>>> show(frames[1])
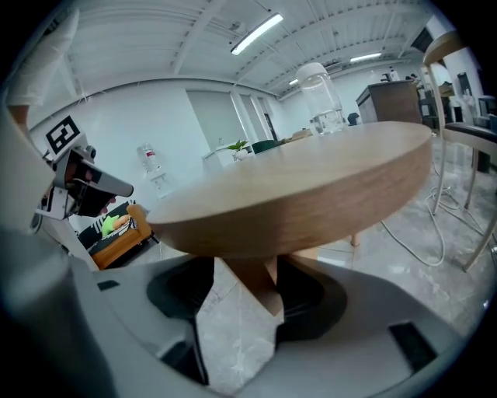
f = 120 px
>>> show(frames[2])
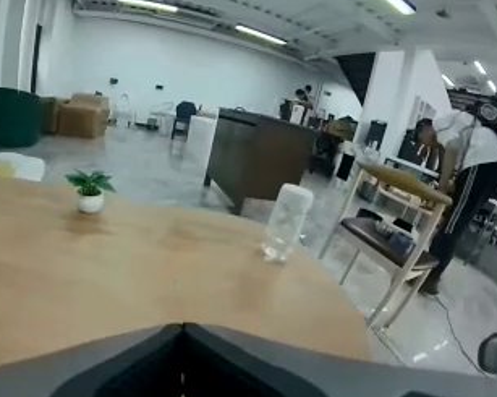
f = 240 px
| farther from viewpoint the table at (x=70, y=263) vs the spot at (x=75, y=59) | The spot at (x=75, y=59) |
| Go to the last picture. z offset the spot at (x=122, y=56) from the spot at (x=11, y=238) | 3.8 m |
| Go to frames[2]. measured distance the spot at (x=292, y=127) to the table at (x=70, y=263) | 1.6 m |
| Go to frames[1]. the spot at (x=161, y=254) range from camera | 0.9 m |
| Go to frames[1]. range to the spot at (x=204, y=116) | 2.3 m |
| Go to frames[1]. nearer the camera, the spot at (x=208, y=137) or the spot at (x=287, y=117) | The spot at (x=208, y=137) |
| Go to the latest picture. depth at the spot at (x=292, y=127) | 1.6 m |
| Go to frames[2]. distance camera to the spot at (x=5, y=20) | 1.6 m |
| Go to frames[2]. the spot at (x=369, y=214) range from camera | 2.2 m |
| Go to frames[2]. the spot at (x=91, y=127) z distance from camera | 3.0 m |
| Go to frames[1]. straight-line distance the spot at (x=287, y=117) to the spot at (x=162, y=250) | 6.4 m |
